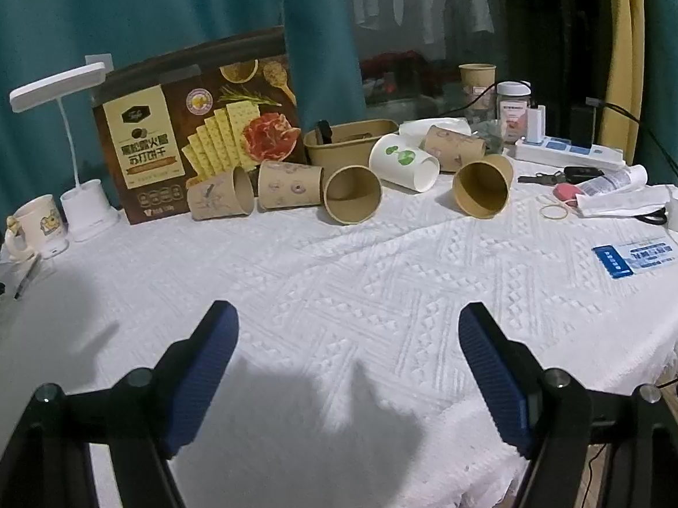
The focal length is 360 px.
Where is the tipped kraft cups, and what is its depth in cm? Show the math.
Location: (353, 193)
Edge pixels: (323, 194), (381, 194)
Apparent size = 381 - 323 = 58 px
True size ≈ 7.6 cm
Distance = focal length × true size / apparent size = 360 × 7.6 / 58 = 47.2 cm
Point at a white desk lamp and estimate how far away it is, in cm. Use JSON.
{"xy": [88, 216], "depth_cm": 52.9}
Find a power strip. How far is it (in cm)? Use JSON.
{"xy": [573, 154], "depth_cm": 47.3}
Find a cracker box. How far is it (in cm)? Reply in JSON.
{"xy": [201, 138], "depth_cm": 50.7}
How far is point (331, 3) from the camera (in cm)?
52.4
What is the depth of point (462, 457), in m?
0.171
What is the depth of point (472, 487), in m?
0.163
